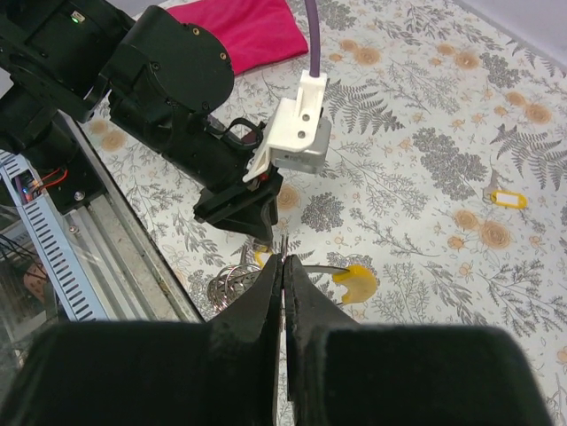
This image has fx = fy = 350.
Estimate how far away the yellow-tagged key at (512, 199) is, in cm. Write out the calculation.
Real span: about 4.9 cm
Opposite edges: (490, 196), (527, 202)
Span in the image = sqrt((527 - 490)^2 + (202 - 196)^2) = 37 px
Distance from the camera = focal length * real span / span in the image = 350 * 4.9 / 37 = 46.4 cm
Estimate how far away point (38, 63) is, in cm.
22.5
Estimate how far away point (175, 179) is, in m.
0.510
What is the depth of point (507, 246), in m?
0.454
